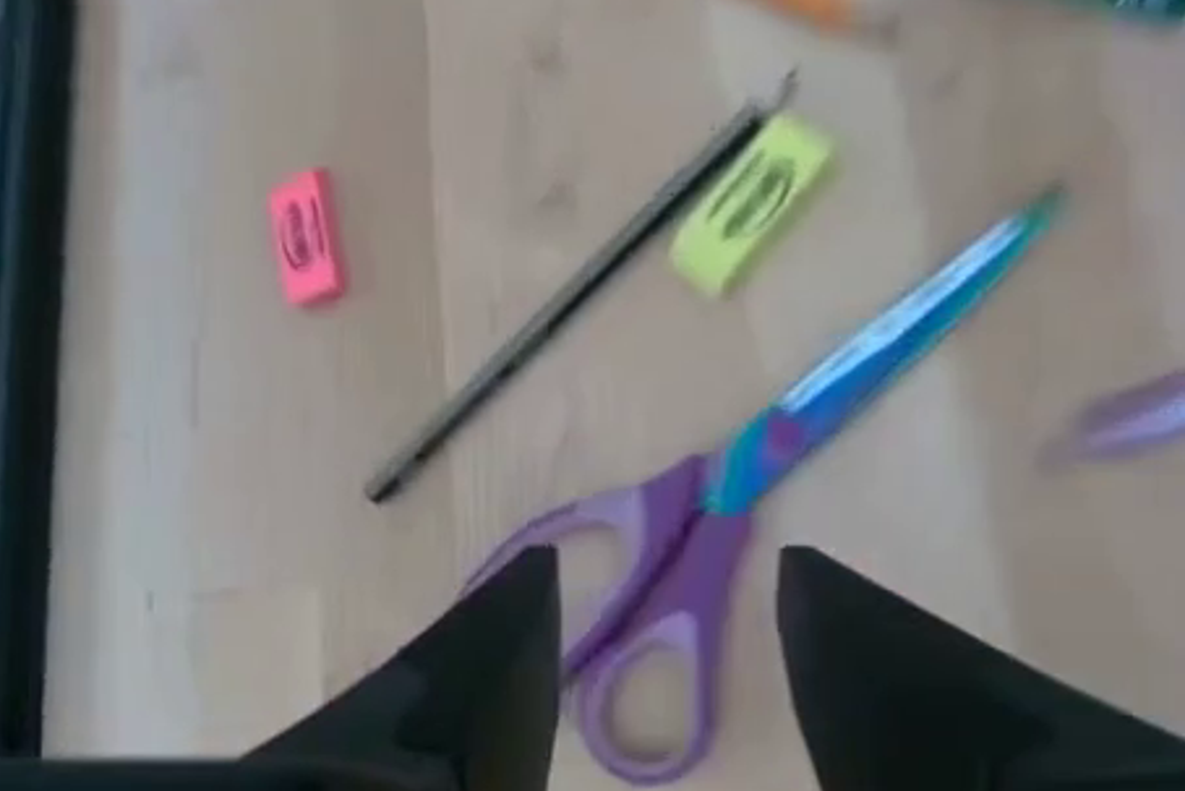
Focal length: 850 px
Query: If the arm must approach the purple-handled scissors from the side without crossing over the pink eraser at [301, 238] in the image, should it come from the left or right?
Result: right
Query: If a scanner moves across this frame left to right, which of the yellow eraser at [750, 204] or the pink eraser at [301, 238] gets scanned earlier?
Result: the pink eraser
